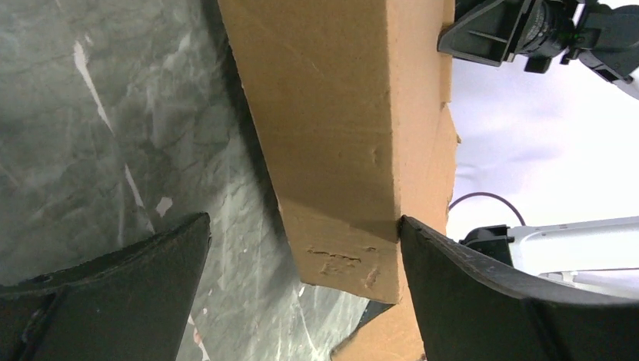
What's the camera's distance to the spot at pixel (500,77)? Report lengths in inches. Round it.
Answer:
24
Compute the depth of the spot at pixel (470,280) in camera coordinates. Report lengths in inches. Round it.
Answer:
3
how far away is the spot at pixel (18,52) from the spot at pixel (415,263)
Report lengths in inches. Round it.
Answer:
5
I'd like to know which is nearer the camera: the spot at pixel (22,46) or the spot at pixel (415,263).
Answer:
spot at pixel (22,46)
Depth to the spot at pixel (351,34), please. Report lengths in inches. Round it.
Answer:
4
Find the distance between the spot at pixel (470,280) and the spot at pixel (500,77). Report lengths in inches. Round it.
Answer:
26
